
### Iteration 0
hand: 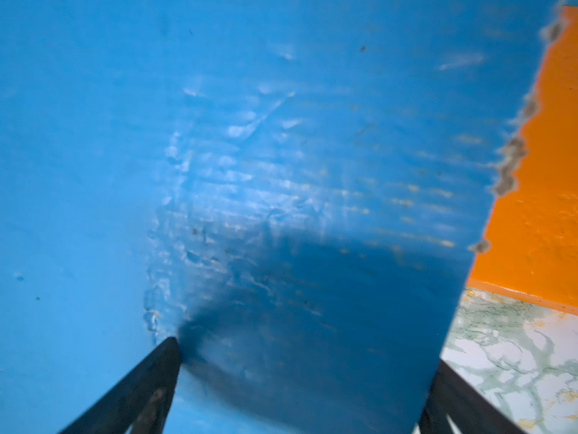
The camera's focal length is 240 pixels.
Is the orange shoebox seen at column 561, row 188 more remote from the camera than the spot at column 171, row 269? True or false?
True.
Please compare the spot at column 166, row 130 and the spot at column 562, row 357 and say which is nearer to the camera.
spot at column 166, row 130
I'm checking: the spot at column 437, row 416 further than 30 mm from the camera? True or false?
True.

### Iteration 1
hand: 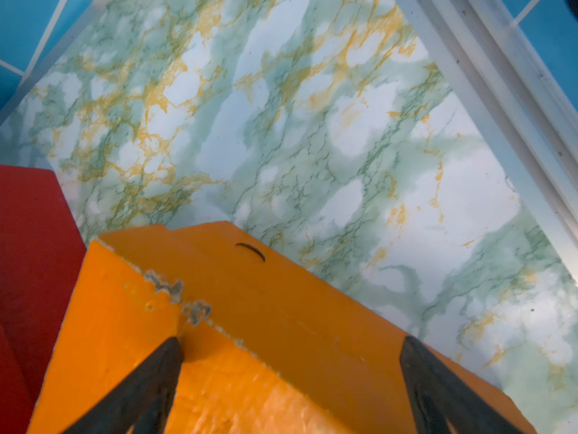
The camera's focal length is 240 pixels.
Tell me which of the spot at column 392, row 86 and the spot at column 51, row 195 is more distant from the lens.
spot at column 51, row 195
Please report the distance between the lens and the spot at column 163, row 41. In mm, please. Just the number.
213
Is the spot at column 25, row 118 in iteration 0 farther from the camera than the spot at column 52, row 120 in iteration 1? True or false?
False.
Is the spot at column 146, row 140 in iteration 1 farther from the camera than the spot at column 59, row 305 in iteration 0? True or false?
True.
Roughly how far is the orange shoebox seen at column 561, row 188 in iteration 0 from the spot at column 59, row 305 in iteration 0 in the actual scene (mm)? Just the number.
426
